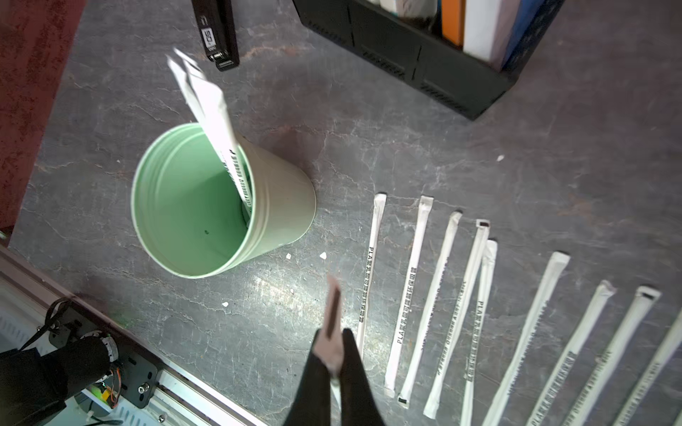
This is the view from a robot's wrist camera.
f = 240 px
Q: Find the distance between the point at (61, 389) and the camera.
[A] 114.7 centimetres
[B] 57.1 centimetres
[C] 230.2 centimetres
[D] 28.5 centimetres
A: [D] 28.5 centimetres
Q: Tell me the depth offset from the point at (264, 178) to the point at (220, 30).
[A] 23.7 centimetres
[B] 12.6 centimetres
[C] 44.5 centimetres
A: [B] 12.6 centimetres
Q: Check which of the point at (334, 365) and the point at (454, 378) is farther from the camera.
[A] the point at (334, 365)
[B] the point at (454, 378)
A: [B] the point at (454, 378)
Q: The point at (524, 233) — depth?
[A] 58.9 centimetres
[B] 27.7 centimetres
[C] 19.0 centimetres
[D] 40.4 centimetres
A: [B] 27.7 centimetres
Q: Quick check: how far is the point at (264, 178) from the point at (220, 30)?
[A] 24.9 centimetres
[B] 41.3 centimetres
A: [A] 24.9 centimetres
